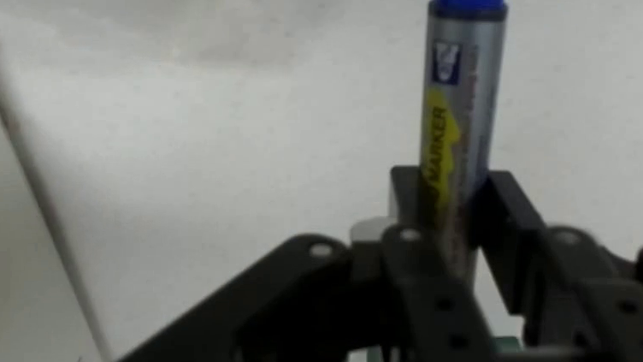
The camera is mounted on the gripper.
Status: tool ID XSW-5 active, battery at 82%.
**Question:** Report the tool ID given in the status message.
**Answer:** XSW-5

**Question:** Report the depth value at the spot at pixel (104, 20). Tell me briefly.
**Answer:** About 32 cm.

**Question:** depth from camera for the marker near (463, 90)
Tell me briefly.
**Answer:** The depth is 14 cm.

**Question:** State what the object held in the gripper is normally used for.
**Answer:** Writing or drawing

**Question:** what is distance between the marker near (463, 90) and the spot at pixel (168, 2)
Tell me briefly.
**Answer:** Just about 22 cm.

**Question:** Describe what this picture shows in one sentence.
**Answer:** A black robotic gripper holds a silver marker with a blue cap and a yellow label above a pale, speckled surface.

